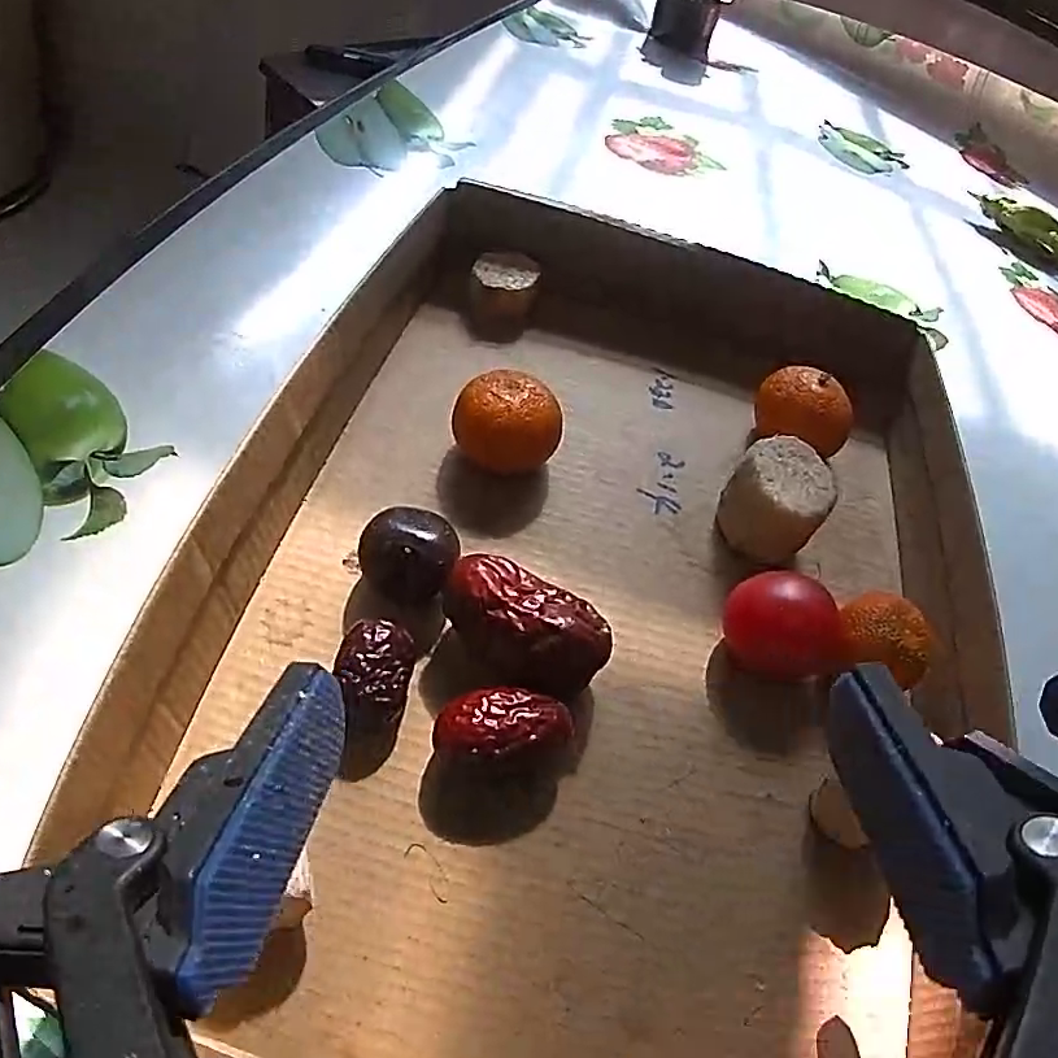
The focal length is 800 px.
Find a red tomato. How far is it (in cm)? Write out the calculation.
Location: (782, 625)
Opposite edges: (774, 570), (789, 679)
Size in pixels = sqrt((789 - 774)**2 + (679 - 570)**2) = 110 px
Physical size ~ 3.0 cm
Depth = focal length * physical size / size in pixels = 800 * 3.0 / 110 = 21.8 cm
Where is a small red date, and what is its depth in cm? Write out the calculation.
Location: (529, 630)
Opposite edges: (445, 586), (599, 669)
Size in pixels = sqrt((599 - 445)**2 + (669 - 586)**2) = 175 px
Physical size ~ 4.3 cm
Depth = focal length * physical size / size in pixels = 800 * 4.3 / 175 = 19.7 cm
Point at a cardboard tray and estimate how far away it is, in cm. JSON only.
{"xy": [623, 970], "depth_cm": 15.4}
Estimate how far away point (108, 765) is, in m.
0.137
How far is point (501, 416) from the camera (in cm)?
23.1
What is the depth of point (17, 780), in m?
0.145
